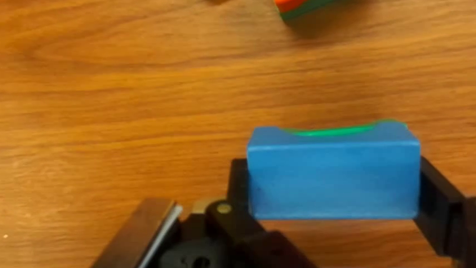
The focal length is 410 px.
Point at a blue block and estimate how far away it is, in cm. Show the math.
Position in the image: (342, 174)
Edges: (249, 170), (419, 170)
Size in pixels = 419 - 249 = 170 px
Physical size ≈ 6.1 cm
Depth = focal length × physical size / size in pixels = 410 × 6.1 / 170 = 14.7 cm
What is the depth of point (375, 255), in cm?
25.2
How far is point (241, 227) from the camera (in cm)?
10.9
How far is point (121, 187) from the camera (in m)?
0.269
